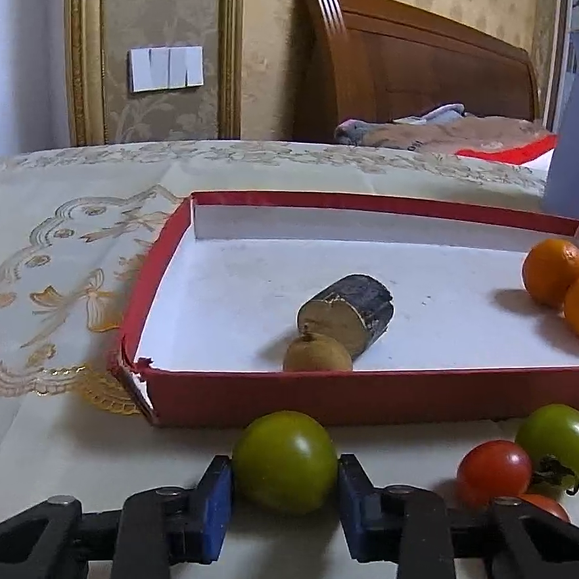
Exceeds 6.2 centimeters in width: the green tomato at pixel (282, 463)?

no

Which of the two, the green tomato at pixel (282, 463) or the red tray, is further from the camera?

the red tray

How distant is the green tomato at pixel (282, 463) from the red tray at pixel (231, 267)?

19.0 centimeters

